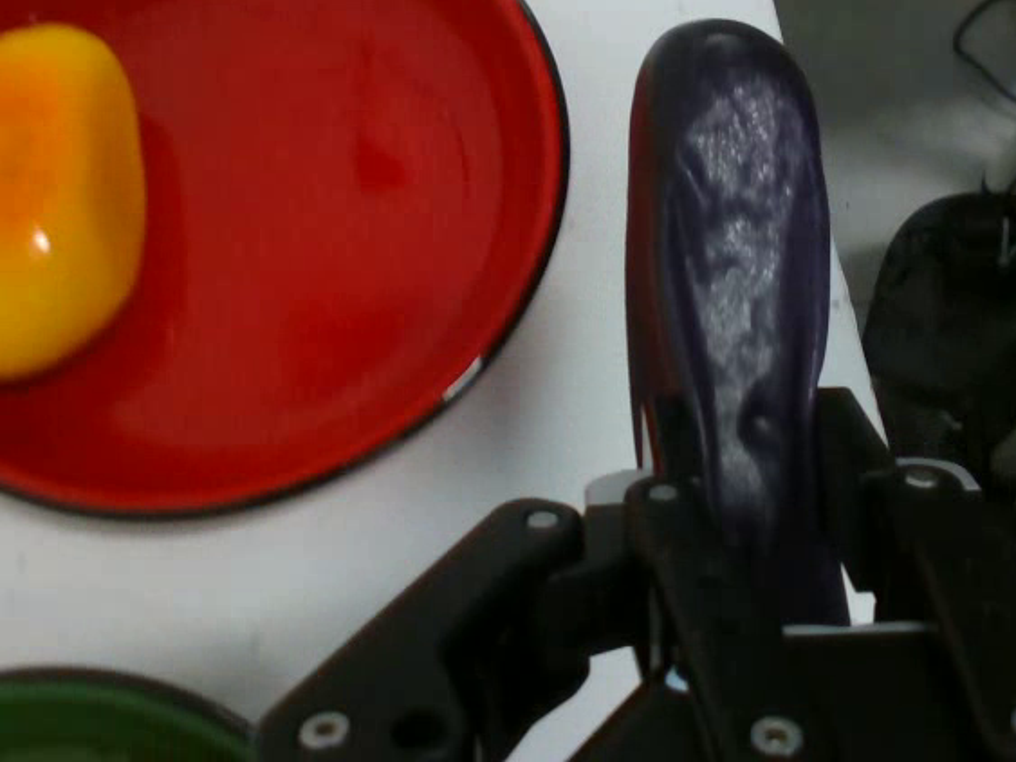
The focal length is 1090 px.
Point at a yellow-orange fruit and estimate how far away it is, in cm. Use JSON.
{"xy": [56, 201], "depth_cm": 35.1}
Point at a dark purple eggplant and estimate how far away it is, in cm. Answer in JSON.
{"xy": [733, 291], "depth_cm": 18.8}
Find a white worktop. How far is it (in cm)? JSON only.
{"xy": [596, 6], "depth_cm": 41.0}
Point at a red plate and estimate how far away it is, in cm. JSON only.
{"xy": [341, 201], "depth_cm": 39.2}
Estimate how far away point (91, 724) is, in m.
0.314
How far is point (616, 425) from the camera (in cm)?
37.1
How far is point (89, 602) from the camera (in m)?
0.348
